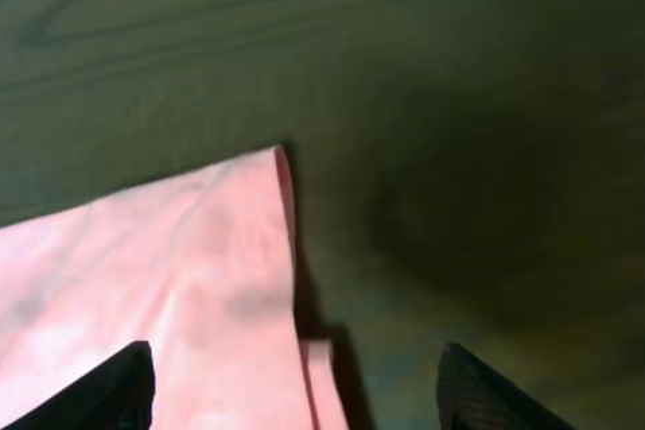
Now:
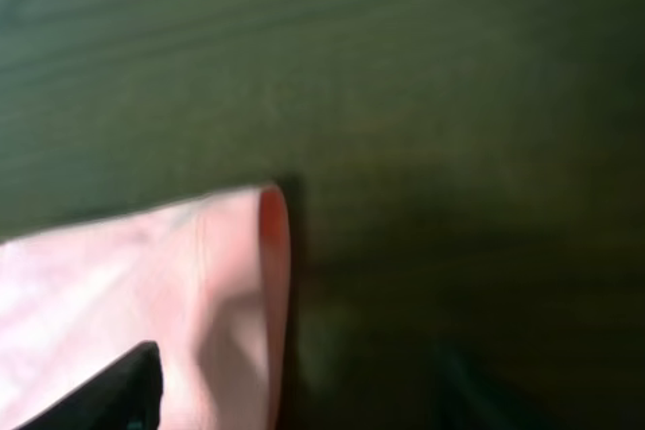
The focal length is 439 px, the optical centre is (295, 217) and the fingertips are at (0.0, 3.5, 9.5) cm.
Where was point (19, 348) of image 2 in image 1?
[127, 262]
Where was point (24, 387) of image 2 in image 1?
[135, 285]
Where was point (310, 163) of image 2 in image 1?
[300, 133]
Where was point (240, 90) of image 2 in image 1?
[244, 88]
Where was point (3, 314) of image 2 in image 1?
[108, 243]
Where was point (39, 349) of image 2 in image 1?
[143, 259]
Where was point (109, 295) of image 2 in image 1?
[184, 222]
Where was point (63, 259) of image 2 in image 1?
[144, 204]
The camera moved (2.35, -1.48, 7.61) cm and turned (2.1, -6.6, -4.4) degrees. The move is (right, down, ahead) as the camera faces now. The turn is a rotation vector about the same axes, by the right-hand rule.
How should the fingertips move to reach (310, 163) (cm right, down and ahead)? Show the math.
Match in image 1: (300, 133)
Lens distortion: small
With the camera's turn undone = (300, 133) rotated by (-2.1, 6.6, 4.4) degrees = (356, 151)
Disparity in x = 356 - 310 = 46 px
Pixels from centre = 356 - 295 = 61 px
Depth = (focal length · move right - pixels from centre · move ahead) / disparity = (439 · 2.35 - 61 · 7.61) / 46 = (1031.65 - 464.21) / 46 = 567.44 / 46 = 12.3 cm
Right of the camera = (x - centre x) · depth / focal length = (310 - 295) · 12.3 / 439 = 0.4 cm
Down from the camera = (y - centre y) · depth / focal length = (163 - 217) · 12.3 / 439 = -1.5 cm
Offset = (right, down, depth) - fingertips = (0.4, -1.5, 12.3) - (0.0, 3.5, 9.5) = (0.4, -5.0, 2.8) cm
Between the fingers? no
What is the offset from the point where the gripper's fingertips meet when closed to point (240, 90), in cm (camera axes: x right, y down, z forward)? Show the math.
Match in image 1: (244, 88)
Lens distortion: small
With the camera's turn undone = (244, 88) rotated by (-2.1, 6.6, 4.4) degrees = (304, 104)
Disparity in x = 304 - 240 = 64 px
Pixels from centre = 304 - 295 = 9 px
Depth = (focal length · move right - pixels from centre · move ahead) / disparity = (439 · 2.35 - 9 · 7.61) / 64 = (1031.65 - 68.49) / 64 = 963.16 / 64 = 15.0 cm
Right of the camera = (x - centre x) · depth / focal length = (240 - 295) · 15.0 / 439 = -1.9 cm
Down from the camera = (y - centre y) · depth / focal length = (90 - 217) · 15.0 / 439 = -4.3 cm
Offset = (right, down, depth) - fingertips = (-1.9, -4.3, 15.0) - (0.0, 3.5, 9.5) = (-1.9, -7.8, 5.5) cm
Between the fingers? no
